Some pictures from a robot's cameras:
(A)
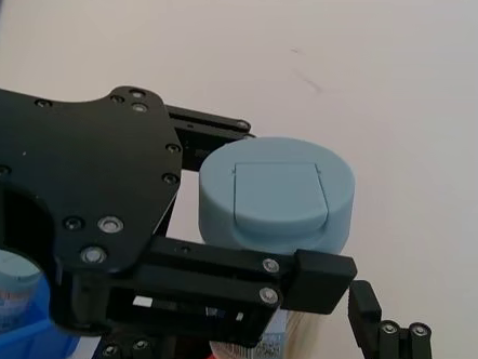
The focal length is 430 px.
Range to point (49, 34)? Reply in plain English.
I'd say 666 millimetres.
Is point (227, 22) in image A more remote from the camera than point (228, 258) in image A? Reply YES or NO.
YES.
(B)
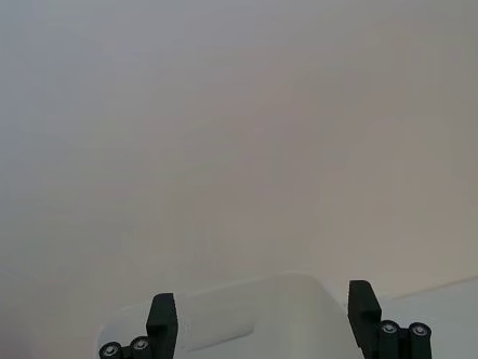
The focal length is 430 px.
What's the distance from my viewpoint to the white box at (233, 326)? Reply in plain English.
Close to 406 millimetres.
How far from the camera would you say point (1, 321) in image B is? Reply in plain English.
I'd estimate 434 millimetres.
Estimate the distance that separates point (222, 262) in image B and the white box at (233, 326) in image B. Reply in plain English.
Looks like 75 millimetres.
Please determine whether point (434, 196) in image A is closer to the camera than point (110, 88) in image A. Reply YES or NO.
YES.
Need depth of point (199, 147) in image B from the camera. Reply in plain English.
It's roughly 413 millimetres from the lens.
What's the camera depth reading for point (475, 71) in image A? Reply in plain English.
The camera is 372 millimetres from point (475, 71) in image A.
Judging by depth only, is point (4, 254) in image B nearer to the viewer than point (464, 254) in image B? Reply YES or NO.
YES.
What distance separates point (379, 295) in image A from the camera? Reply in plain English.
432 millimetres, roughly.
